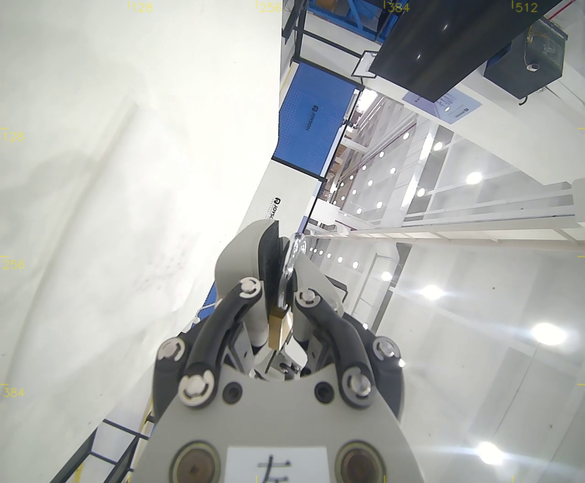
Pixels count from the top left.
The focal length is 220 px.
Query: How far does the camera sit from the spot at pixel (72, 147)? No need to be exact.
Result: 0.1 m
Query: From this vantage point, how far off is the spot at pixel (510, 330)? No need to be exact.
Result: 4.4 m
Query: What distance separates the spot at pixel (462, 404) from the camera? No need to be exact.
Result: 4.8 m
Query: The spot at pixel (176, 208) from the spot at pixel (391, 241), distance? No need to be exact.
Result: 8.7 m
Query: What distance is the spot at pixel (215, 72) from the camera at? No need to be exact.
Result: 0.2 m
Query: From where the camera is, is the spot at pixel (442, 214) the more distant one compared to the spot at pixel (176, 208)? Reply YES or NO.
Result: YES
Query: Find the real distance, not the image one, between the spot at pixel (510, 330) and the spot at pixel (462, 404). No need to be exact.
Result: 2.1 m
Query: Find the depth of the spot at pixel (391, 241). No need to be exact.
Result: 8.0 m
